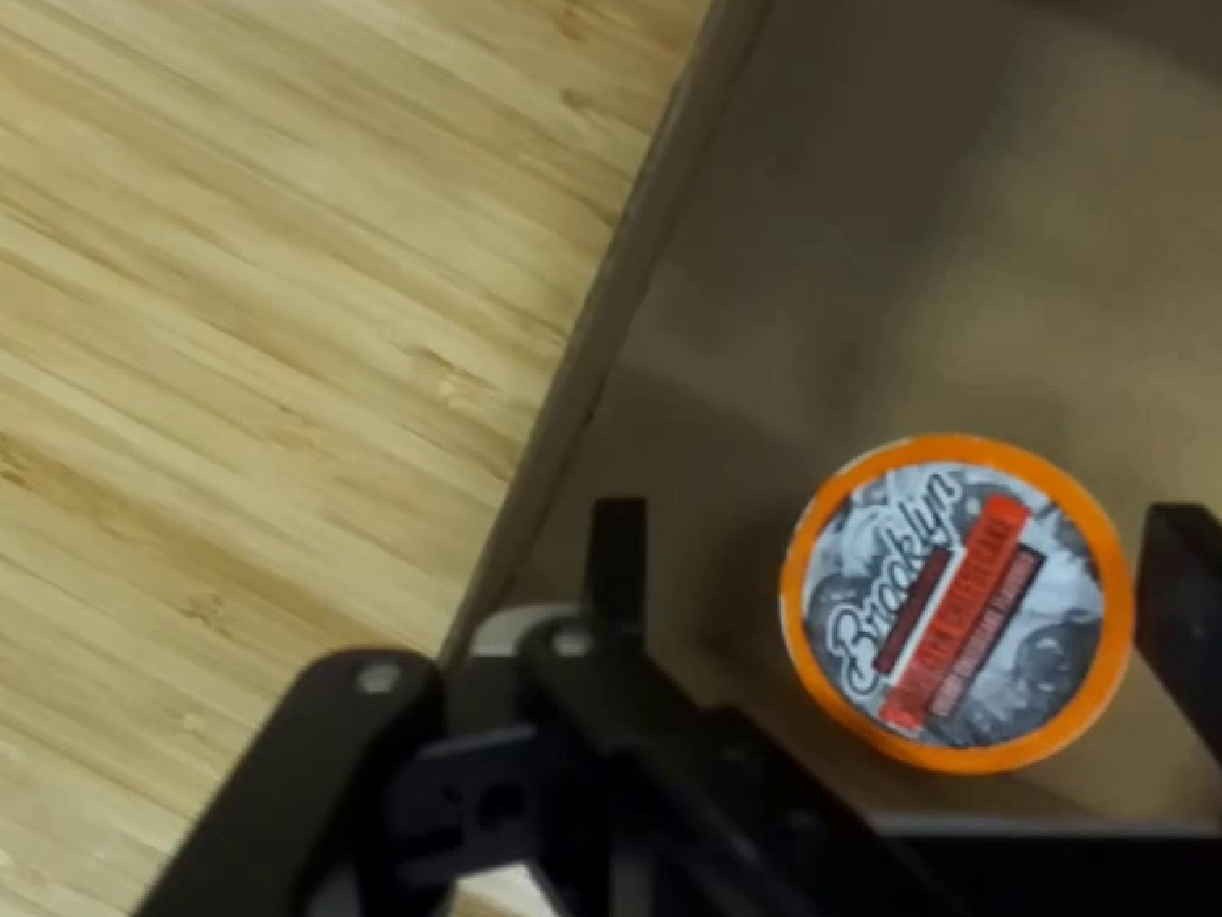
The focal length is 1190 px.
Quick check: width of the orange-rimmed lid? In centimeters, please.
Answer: 5.0
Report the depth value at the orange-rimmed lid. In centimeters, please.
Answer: 16.8
